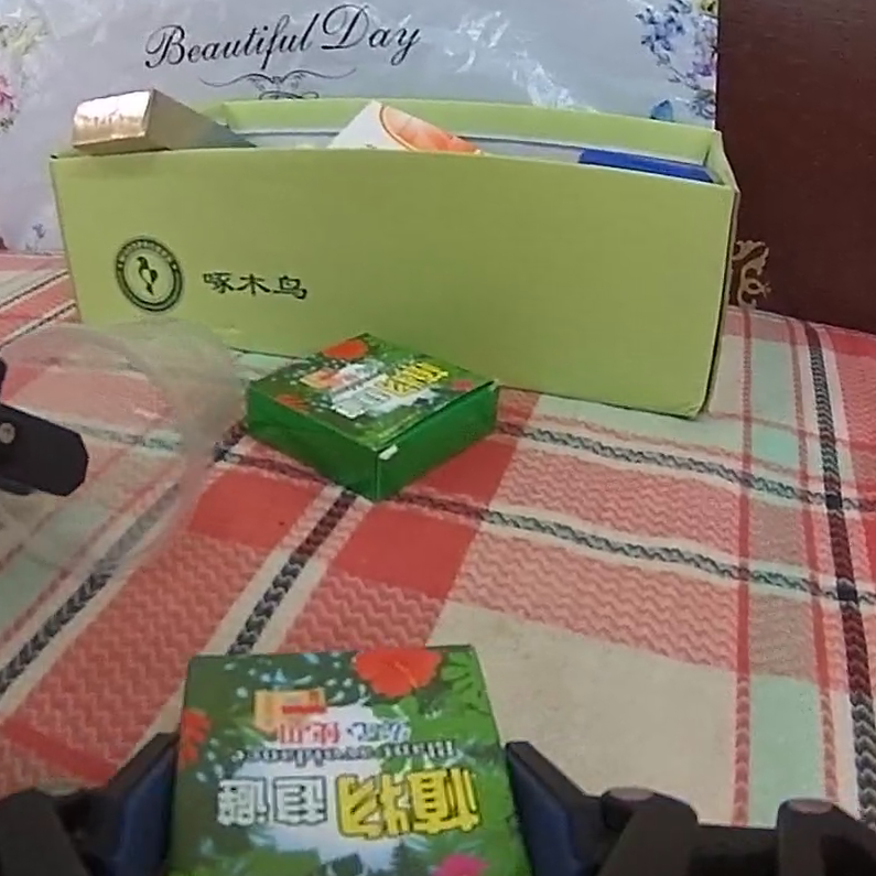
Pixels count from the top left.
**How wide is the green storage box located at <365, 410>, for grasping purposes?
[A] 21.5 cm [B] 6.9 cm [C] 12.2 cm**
B

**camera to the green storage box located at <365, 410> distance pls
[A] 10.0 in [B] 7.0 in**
A

